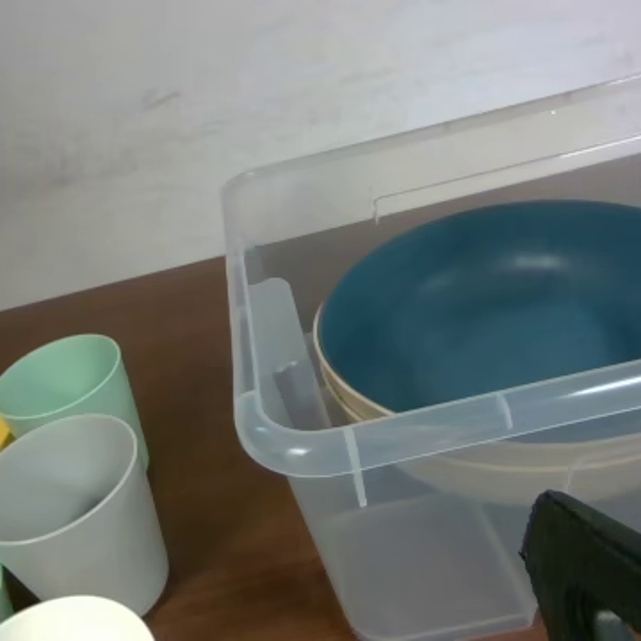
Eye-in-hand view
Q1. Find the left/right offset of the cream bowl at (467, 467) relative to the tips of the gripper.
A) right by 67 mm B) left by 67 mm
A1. A) right by 67 mm

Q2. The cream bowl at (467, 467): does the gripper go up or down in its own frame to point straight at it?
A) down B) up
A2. A) down

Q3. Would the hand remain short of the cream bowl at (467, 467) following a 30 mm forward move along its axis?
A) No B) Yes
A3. B) Yes

